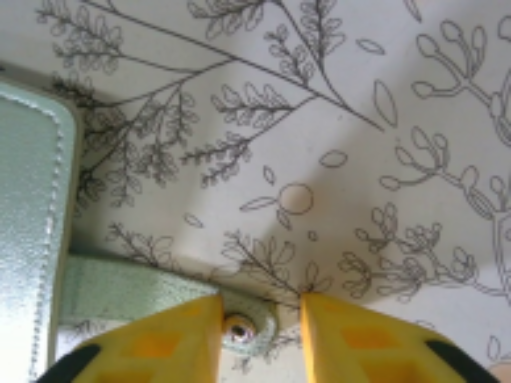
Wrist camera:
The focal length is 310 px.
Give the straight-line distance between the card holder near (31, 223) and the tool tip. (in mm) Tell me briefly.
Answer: The distance from the fingertips to the card holder near (31, 223) is 66 mm.
